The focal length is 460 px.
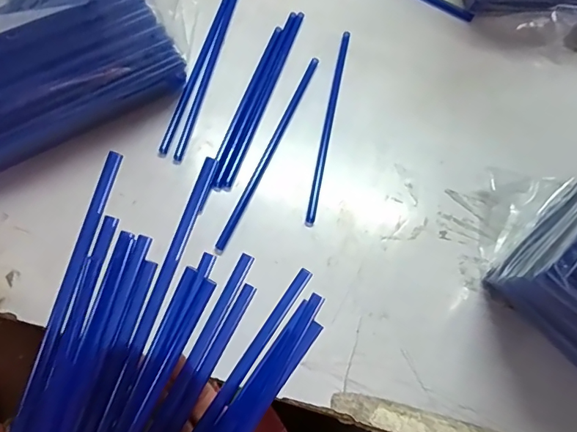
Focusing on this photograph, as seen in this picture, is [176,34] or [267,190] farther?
[176,34]

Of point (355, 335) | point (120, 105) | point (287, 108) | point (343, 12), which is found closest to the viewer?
point (355, 335)

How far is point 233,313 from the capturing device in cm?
28.3

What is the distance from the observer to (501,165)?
1.590 ft

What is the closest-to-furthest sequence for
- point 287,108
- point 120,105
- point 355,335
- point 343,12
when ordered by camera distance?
point 355,335 → point 120,105 → point 287,108 → point 343,12

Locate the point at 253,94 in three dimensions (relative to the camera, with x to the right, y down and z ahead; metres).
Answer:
(-0.038, -0.129, 0.494)

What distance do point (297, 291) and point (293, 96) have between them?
10.50 inches

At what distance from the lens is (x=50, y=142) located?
16.83 inches

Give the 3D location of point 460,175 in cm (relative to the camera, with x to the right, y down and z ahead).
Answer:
(17.2, -4.1, 47.8)

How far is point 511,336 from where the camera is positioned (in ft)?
1.31

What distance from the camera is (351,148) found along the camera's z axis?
482 mm

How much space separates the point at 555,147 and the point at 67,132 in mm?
489

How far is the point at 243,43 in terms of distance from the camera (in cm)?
52.5

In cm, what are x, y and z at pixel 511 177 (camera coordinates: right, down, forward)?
(22.1, -3.8, 47.8)

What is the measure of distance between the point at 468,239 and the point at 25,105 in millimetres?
421

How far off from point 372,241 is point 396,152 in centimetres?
10.7

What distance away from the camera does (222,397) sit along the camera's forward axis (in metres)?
0.28

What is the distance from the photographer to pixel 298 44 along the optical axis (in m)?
0.53

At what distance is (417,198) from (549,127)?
0.572 ft

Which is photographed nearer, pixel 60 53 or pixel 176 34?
pixel 60 53

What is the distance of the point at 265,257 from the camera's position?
16.53 inches

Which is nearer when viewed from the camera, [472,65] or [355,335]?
[355,335]
